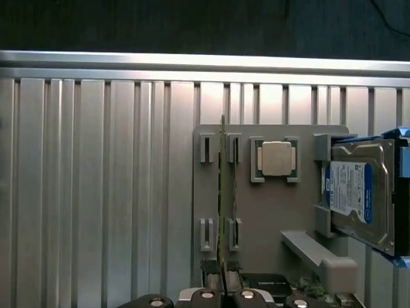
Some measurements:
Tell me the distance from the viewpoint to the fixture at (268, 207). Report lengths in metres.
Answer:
approx. 0.402 metres
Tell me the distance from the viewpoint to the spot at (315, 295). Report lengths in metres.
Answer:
approx. 0.344 metres
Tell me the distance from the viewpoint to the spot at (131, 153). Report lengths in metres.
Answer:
approx. 0.404 metres
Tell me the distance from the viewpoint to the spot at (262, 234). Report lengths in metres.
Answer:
approx. 0.401 metres
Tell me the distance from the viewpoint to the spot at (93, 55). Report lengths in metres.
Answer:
approx. 0.403 metres
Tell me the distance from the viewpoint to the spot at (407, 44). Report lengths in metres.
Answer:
approx. 1.318 metres
